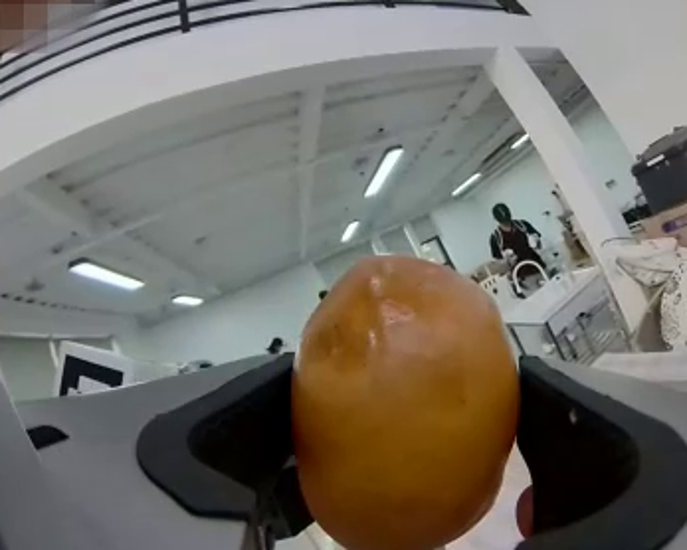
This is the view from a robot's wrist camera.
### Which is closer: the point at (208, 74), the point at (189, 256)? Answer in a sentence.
Between the point at (189, 256) and the point at (208, 74), the nearer to the camera turns out to be the point at (208, 74).

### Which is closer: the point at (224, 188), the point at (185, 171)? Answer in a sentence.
Between the point at (185, 171) and the point at (224, 188), the nearer to the camera turns out to be the point at (185, 171).

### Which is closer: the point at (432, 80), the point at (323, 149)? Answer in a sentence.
Between the point at (323, 149) and the point at (432, 80), the nearer to the camera turns out to be the point at (432, 80).

